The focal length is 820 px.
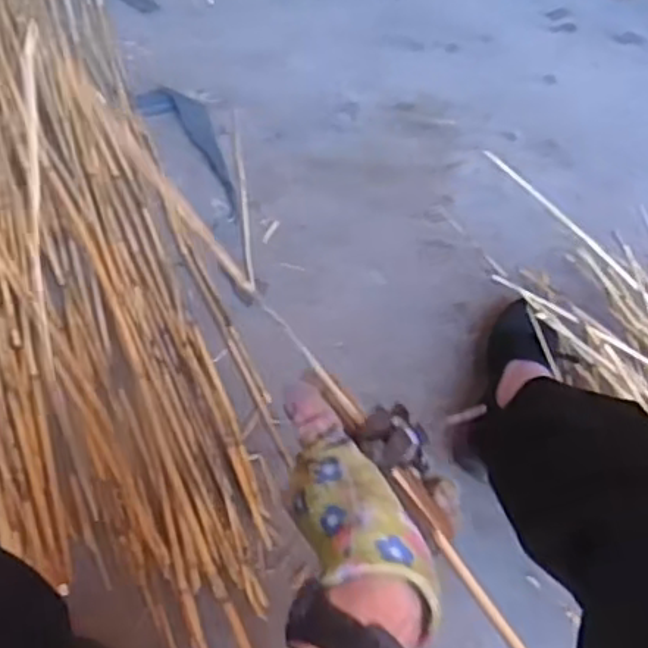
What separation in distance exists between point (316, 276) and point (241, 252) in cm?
10.4

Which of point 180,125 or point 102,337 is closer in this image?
point 102,337

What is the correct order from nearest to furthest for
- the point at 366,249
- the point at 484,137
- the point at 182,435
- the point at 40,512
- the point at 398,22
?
1. the point at 40,512
2. the point at 182,435
3. the point at 366,249
4. the point at 484,137
5. the point at 398,22

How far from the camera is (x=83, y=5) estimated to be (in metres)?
1.324

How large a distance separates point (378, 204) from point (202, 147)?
26.0 cm

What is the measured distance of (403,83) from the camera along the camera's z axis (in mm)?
1323

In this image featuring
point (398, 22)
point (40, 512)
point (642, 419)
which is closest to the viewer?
point (642, 419)

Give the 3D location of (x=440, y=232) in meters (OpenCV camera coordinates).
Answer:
(0.157, -0.122, 1.123)

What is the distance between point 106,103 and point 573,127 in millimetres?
694

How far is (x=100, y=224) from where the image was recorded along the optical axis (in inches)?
41.27

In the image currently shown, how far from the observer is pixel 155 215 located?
1.099 meters

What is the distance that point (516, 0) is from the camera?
1460 mm

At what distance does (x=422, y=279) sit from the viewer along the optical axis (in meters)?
1.068

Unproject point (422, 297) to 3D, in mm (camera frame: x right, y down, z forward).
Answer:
(125, -32, 1048)

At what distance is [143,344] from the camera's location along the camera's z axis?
3.146ft

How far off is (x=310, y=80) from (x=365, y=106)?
0.115 m

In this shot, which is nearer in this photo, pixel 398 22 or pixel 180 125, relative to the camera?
pixel 180 125

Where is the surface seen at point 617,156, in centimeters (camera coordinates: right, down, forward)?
(42.6, -24.1, 121.1)

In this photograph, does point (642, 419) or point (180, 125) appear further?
point (180, 125)

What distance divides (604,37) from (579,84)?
0.126 m

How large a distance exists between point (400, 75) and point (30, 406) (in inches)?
31.37

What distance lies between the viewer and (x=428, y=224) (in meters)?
1.140

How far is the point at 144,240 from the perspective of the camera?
1.058 metres
